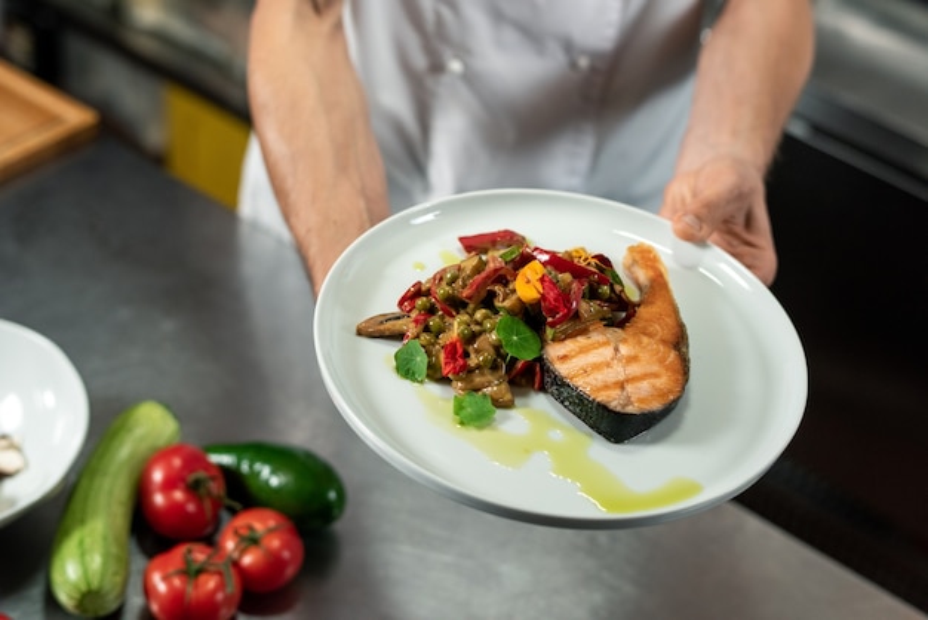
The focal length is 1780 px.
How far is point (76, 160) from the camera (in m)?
1.671
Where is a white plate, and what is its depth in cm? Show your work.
Pixel: (684, 444)
Opposite edges: (315, 324), (804, 404)
Apparent span = sqrt((804 - 315)^2 + (404 - 324)^2) = 496 px
True span: about 30.4 cm
Distance from the camera = focal length * true span / apparent span = 1780 * 30.4 / 496 = 109.1 cm
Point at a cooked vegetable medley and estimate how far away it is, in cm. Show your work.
Pixel: (500, 316)
Opposite edges: (396, 355), (615, 272)
Apparent span = sqrt((615 - 396)^2 + (355 - 272)^2) = 234 px
True span: about 14.3 cm
Distance from the camera = focal length * true span / apparent span = 1780 * 14.3 / 234 = 108.8 cm
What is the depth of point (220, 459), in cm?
131.6
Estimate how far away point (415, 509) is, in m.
1.348
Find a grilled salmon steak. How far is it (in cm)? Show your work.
Pixel: (624, 359)
Opposite edges: (590, 427), (666, 269)
Apparent span = sqrt((666 - 590)^2 + (427 - 269)^2) = 175 px
True span: about 10.6 cm
Distance from the camera = focal length * true span / apparent span = 1780 * 10.6 / 175 = 107.8 cm
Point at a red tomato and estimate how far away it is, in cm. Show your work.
Pixel: (181, 493)
Opposite edges: (174, 445), (190, 539)
Apparent span = sqrt((190 - 174)^2 + (539 - 445)^2) = 95 px
True span: about 6.8 cm
Distance from the camera = focal length * true span / apparent span = 1780 * 6.8 / 95 = 127.4 cm
